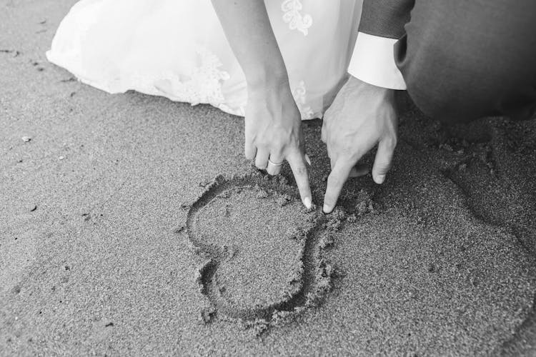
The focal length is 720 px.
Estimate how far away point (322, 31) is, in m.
1.099
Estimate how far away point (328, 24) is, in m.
1.093
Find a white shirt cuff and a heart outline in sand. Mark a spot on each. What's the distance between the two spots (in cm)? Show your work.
White shirt cuff: at (376, 62), depth ≈ 96.8 cm
Heart outline in sand: at (224, 254), depth ≈ 98.9 cm
Offset in the image plane ≈ 33.3 cm
Depth offset = 98.9 − 96.8 = 2.1 cm
Total distance = √(offset in the image plane² + depth offset²) = √(33.3² + 2.1²) = 33.4 cm
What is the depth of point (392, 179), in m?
1.066
